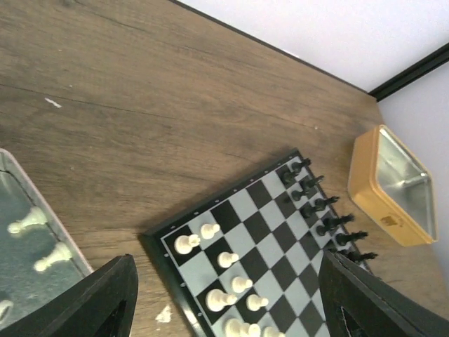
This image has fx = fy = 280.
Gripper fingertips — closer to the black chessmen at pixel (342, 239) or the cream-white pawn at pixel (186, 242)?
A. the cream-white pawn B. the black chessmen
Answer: A
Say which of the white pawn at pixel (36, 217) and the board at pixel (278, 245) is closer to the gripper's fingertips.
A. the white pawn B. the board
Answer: A
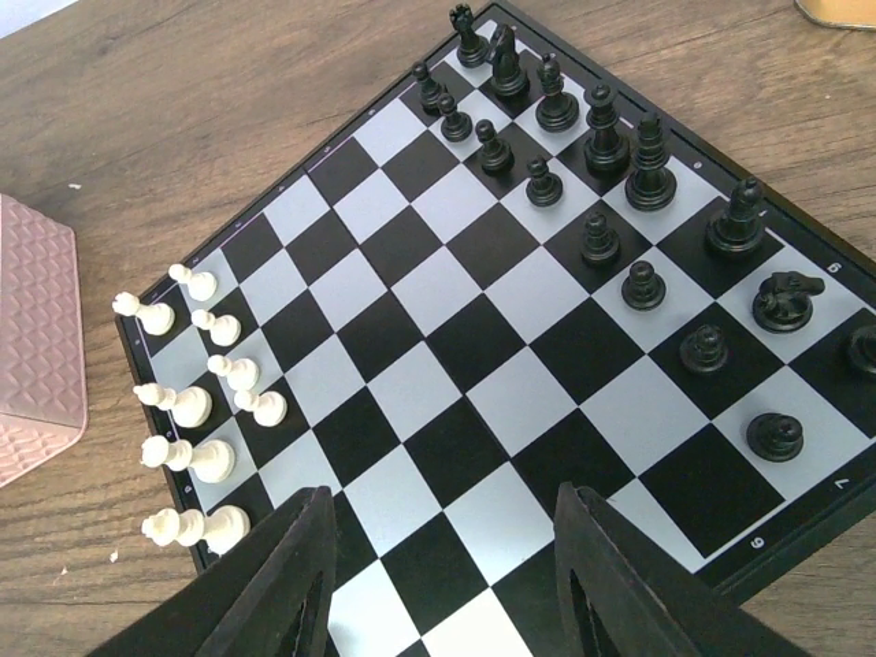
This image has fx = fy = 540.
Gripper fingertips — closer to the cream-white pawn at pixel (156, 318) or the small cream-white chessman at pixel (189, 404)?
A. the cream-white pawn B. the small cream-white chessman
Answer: B
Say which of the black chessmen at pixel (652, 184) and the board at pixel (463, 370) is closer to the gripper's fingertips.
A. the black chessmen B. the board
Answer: B
